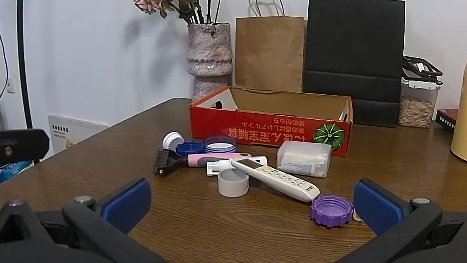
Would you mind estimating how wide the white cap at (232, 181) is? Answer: 0.044 m
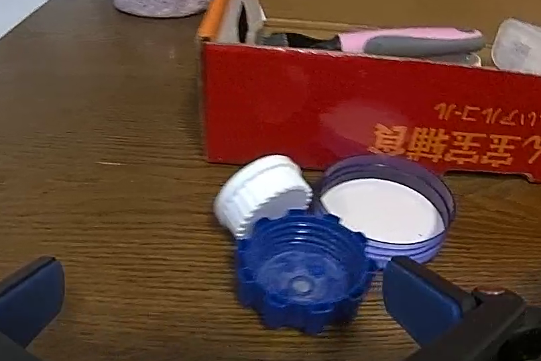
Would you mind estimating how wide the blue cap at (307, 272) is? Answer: 0.053 m
